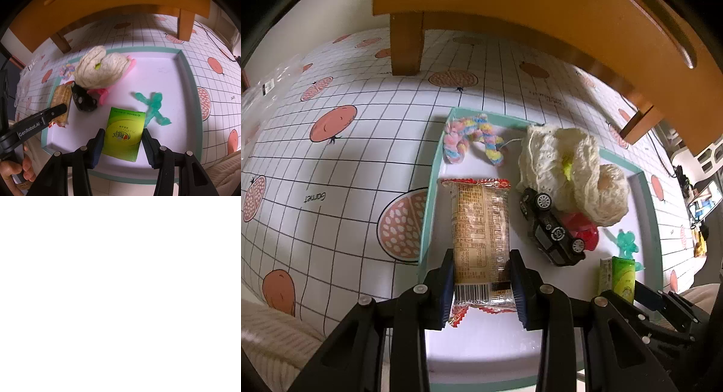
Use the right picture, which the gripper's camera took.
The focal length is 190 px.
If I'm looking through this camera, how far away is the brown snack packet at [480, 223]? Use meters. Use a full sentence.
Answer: In camera coordinates, the brown snack packet at [480, 223] has a depth of 0.115 meters.
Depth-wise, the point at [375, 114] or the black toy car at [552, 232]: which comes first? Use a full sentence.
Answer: Between the point at [375, 114] and the black toy car at [552, 232], the one more in the foreground is the black toy car at [552, 232].
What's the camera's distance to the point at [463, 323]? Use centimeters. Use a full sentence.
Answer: In camera coordinates, the point at [463, 323] has a depth of 11.6 centimeters.
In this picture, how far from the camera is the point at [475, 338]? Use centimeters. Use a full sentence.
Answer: Along the camera's viewing axis, the point at [475, 338] is 11.3 centimeters out.
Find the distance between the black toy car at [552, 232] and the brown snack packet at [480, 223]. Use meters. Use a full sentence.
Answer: The segment joining the black toy car at [552, 232] and the brown snack packet at [480, 223] has a length of 0.052 meters.
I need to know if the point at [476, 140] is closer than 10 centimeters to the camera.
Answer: no
